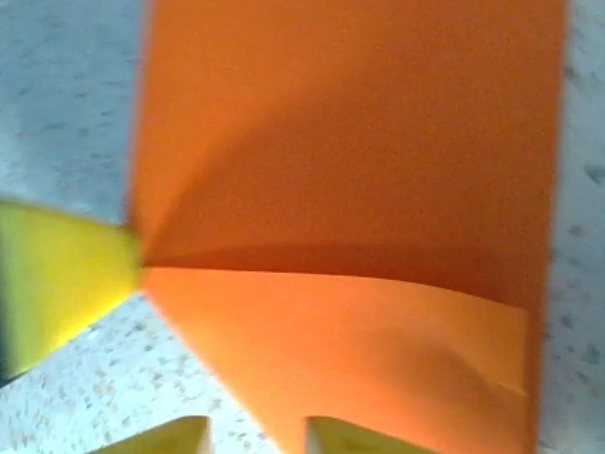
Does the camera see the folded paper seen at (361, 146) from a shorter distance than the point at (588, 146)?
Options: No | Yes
No

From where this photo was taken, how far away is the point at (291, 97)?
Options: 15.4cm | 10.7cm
15.4cm

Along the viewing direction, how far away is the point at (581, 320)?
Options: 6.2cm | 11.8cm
11.8cm

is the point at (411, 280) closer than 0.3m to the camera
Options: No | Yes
Yes

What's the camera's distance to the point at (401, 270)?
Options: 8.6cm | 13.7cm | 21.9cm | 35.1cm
13.7cm

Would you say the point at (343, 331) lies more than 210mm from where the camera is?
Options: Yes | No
No

